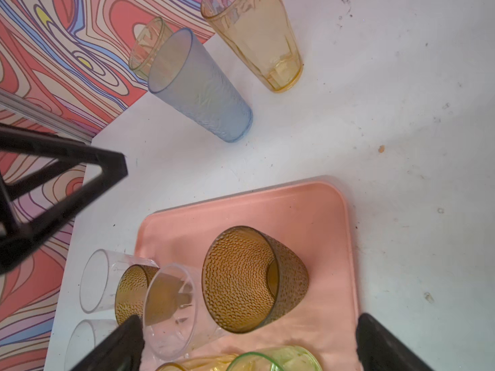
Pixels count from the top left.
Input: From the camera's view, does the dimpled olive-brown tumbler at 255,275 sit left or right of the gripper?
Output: right
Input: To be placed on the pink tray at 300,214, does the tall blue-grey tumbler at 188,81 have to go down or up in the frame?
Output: down
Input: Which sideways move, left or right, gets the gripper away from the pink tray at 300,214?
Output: left
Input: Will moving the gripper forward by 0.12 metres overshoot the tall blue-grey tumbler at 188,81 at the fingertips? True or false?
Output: false
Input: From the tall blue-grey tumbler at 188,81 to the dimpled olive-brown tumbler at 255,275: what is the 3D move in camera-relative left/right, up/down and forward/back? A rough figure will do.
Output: 0.08 metres right; 0.20 metres down; 0.00 metres back
